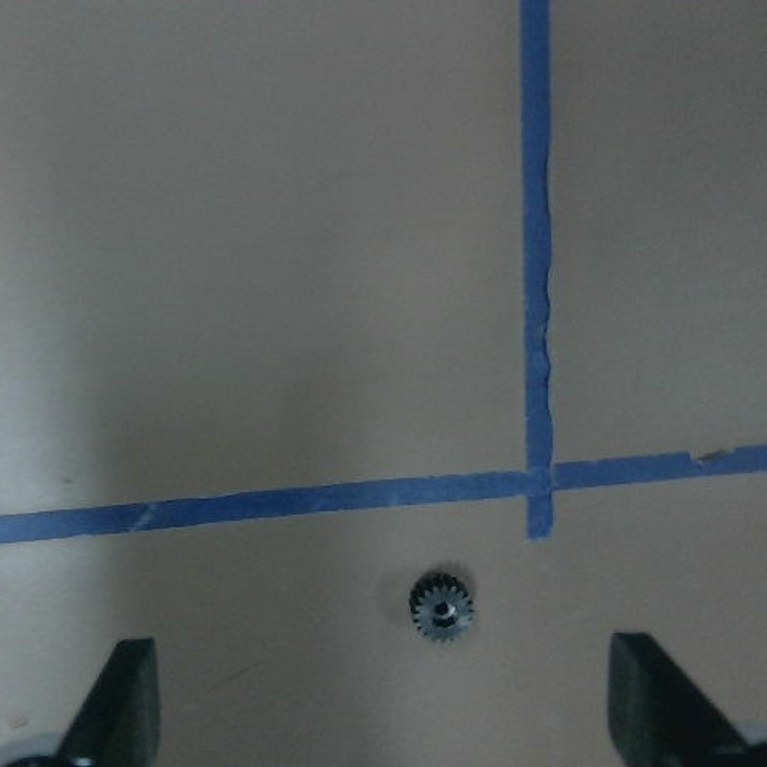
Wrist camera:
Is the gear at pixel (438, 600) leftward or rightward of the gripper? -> right
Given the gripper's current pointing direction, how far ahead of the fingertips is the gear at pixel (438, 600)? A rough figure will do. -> approximately 101 mm
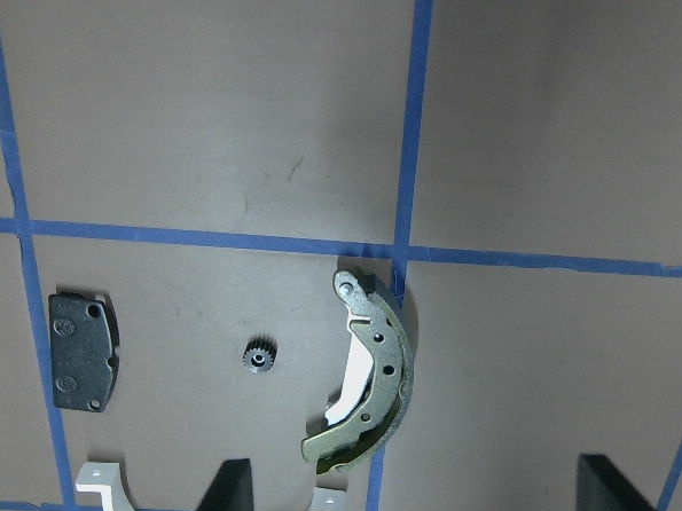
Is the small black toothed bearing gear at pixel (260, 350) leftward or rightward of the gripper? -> left
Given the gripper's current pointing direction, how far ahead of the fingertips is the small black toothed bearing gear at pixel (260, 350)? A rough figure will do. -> approximately 203 mm
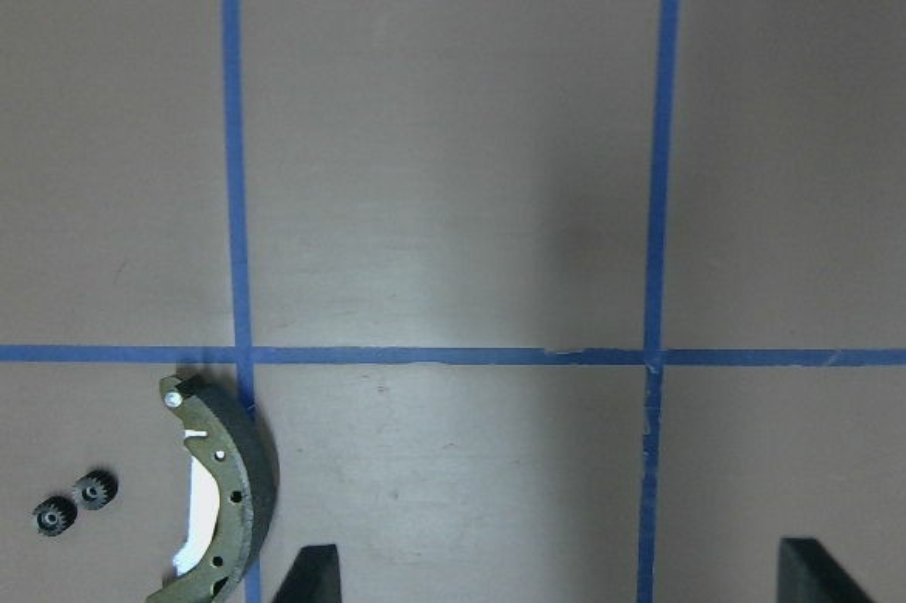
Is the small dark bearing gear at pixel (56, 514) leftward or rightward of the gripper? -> left
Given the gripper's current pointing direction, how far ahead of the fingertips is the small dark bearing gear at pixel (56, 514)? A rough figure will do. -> approximately 258 mm
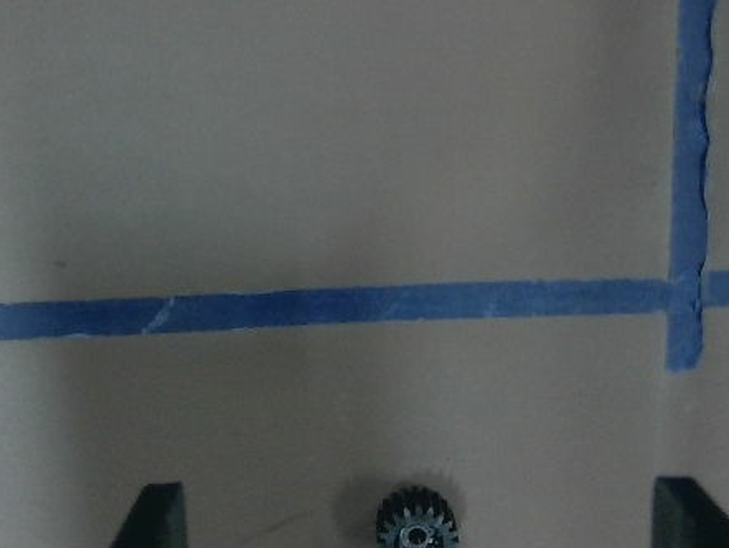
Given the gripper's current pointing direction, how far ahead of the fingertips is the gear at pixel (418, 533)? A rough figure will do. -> approximately 46 mm
